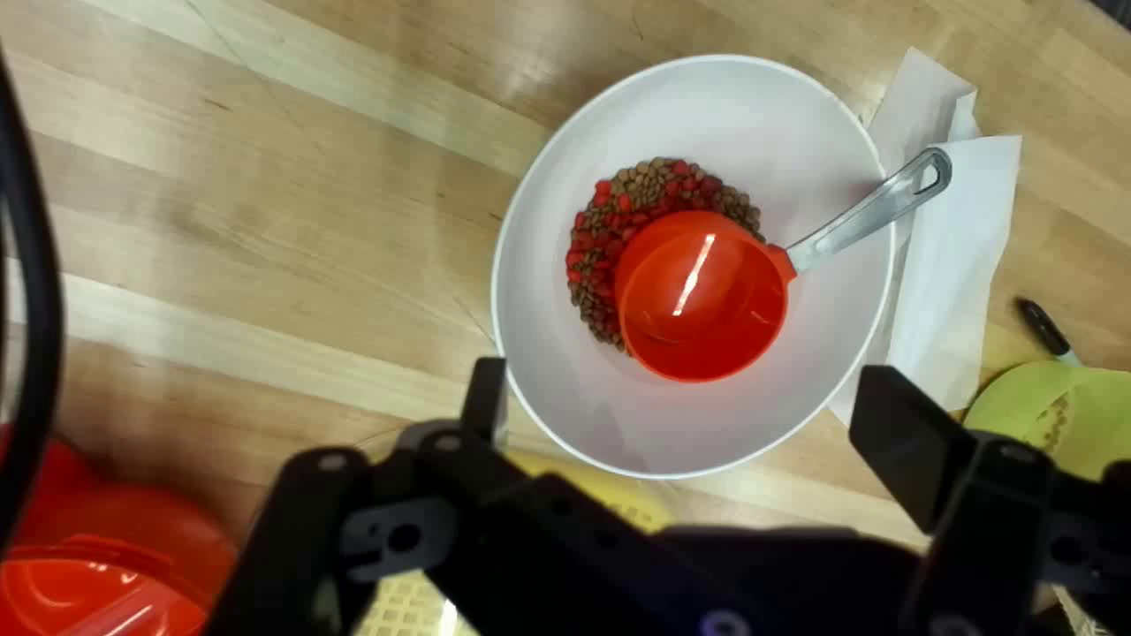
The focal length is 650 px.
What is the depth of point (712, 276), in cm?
30.1
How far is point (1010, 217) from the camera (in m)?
0.373
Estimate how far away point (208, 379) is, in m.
0.294
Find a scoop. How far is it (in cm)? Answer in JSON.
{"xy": [704, 279], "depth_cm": 30.2}
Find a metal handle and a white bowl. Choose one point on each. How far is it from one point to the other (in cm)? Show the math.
Metal handle: at (897, 197), depth ~ 26.6 cm
White bowl: at (732, 113), depth ~ 27.2 cm
Gap in the image plane ~ 7.5 cm
Depth gap = 27.2 - 26.6 = 0.6 cm
Straight-line distance = sqrt(gap in the image plane**2 + depth gap**2) = sqrt(7.5**2 + 0.6**2) = 7.5 cm
